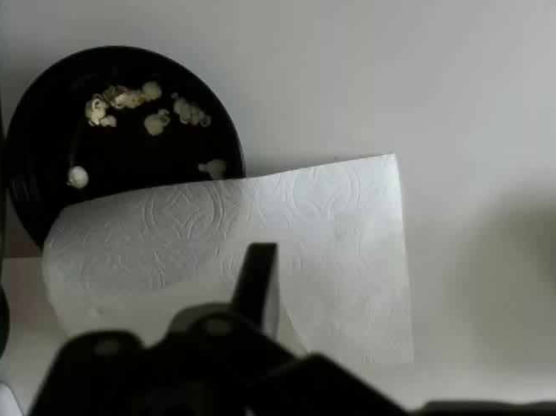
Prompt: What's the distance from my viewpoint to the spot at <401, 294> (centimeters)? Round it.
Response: 50

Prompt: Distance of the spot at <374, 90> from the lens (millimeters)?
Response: 471

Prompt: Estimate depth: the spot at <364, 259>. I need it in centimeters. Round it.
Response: 49

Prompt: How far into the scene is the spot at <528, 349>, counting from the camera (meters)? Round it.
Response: 0.50

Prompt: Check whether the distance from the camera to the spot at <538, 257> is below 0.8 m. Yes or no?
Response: Yes.

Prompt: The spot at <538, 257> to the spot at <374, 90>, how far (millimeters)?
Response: 186

